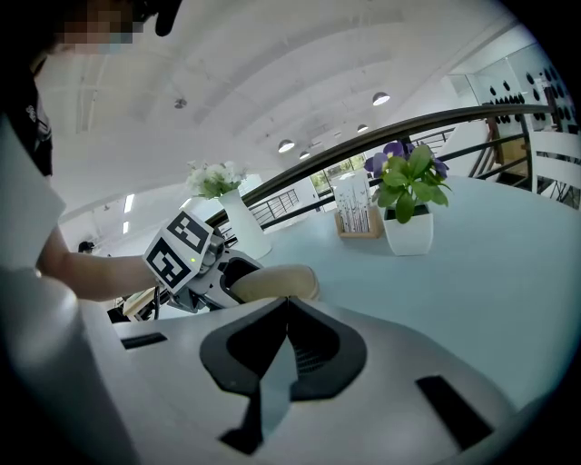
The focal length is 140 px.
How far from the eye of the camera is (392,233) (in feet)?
0.556

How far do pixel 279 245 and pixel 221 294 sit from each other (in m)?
0.322

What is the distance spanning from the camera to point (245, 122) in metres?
3.368

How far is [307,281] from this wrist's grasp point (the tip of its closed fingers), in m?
0.070

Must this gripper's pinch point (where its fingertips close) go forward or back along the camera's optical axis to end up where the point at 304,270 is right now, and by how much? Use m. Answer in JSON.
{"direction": "forward", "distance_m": 0.070}

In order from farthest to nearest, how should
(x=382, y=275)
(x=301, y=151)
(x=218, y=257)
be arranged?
1. (x=301, y=151)
2. (x=218, y=257)
3. (x=382, y=275)

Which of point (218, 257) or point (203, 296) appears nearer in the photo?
point (203, 296)

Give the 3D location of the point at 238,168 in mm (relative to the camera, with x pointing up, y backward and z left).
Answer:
(184, -373, 154)

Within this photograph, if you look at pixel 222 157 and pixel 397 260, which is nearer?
pixel 397 260

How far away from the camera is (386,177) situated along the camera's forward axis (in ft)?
0.443

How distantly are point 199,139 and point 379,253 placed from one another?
4190 millimetres

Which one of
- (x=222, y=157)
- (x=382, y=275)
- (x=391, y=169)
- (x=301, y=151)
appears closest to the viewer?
(x=391, y=169)

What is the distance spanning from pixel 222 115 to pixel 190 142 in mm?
1109

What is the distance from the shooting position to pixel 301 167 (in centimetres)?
66.1

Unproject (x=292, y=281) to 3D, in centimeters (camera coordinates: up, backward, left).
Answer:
(-6.5, -16.8, -0.3)

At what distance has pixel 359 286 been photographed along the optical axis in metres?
0.176

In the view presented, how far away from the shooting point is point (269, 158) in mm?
5313

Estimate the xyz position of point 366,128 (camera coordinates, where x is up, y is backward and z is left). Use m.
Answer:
(4.302, -4.560, -3.211)

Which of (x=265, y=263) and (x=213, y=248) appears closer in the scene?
(x=213, y=248)

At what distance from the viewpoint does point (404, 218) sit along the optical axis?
14.3 centimetres

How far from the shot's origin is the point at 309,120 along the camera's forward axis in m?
4.241

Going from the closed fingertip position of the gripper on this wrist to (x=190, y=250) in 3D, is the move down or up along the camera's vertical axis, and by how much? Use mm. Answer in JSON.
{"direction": "up", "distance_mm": 29}

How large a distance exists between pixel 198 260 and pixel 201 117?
4.127 m

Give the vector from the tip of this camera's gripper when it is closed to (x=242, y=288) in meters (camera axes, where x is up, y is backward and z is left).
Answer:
(-0.031, -0.077, 0.061)

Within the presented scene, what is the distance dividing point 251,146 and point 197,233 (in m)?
5.531

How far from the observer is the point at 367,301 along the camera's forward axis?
0.484 feet

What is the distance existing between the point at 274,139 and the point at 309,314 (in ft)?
18.979
